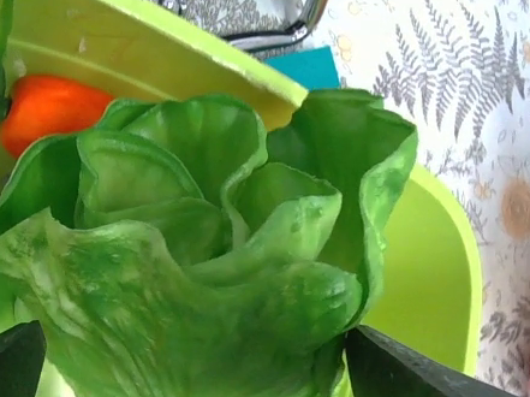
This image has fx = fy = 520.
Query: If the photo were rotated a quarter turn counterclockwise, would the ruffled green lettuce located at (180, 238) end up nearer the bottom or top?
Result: Bottom
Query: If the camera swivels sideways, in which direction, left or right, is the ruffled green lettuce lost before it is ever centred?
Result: Right
